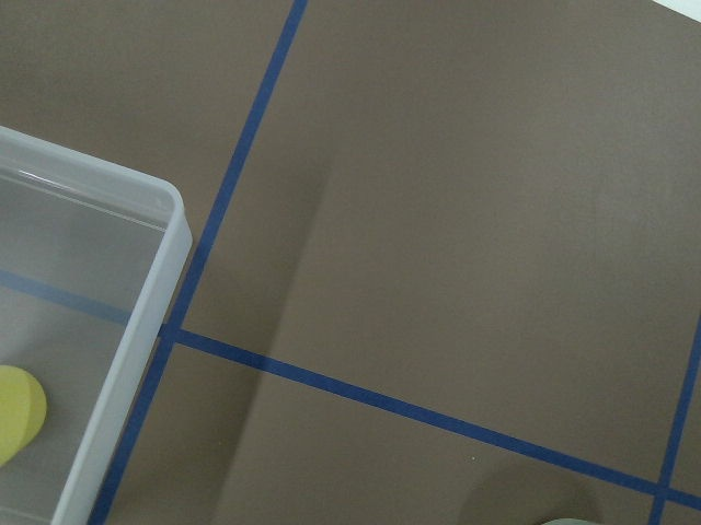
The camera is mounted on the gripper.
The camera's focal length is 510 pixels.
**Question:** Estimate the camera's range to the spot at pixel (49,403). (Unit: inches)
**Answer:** 13.5

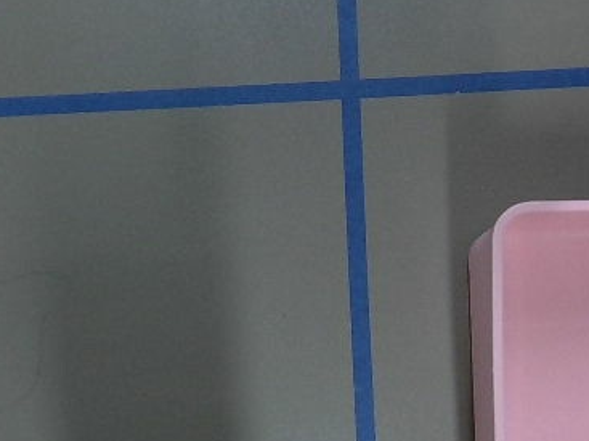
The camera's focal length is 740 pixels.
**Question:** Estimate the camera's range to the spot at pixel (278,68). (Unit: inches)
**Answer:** 15.5

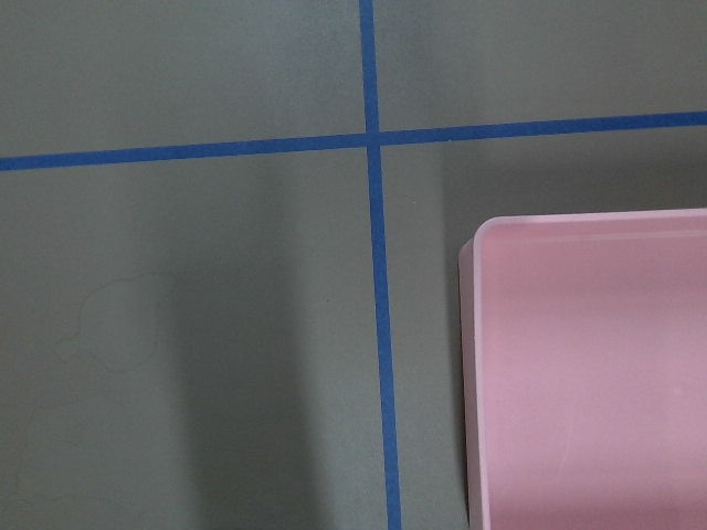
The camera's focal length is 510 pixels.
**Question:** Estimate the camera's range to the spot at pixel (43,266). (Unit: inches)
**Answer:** 15.1

